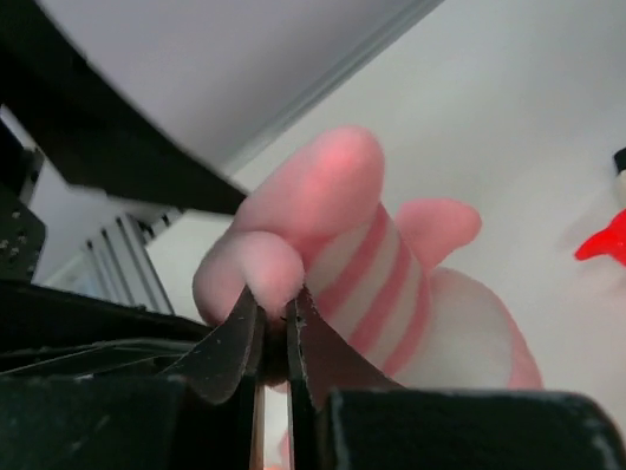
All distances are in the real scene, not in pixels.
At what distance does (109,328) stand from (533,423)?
11.9 cm

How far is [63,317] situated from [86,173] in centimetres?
6.6

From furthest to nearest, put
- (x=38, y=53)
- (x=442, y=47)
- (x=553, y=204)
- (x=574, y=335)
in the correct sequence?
(x=442, y=47)
(x=553, y=204)
(x=574, y=335)
(x=38, y=53)

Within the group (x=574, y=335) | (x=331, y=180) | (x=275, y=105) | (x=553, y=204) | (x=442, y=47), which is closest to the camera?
(x=331, y=180)

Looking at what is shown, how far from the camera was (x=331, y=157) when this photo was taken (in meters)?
0.147

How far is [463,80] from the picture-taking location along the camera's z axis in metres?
0.570

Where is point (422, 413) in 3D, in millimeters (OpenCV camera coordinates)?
(8, 13, 34)

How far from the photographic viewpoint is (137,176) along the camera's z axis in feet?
0.529

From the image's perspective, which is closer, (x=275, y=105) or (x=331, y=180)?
(x=331, y=180)

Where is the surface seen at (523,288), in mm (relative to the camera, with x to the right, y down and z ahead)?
(204, 52, 459)

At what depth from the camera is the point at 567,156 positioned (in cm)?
49.1

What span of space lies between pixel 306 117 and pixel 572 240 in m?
0.359

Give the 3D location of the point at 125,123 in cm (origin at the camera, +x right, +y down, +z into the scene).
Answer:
(-5.9, -3.5, 14.2)

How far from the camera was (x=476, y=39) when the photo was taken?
58.7 centimetres

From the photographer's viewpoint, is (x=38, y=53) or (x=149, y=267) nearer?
(x=38, y=53)

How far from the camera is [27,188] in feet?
0.551

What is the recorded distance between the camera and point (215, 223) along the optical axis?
2.050 ft

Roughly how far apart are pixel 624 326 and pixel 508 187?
0.554 feet

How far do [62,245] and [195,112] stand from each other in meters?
0.285

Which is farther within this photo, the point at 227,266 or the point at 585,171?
the point at 585,171

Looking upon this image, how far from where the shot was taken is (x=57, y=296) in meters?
0.119

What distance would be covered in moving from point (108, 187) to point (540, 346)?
40.8cm

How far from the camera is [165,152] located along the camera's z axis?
0.499ft
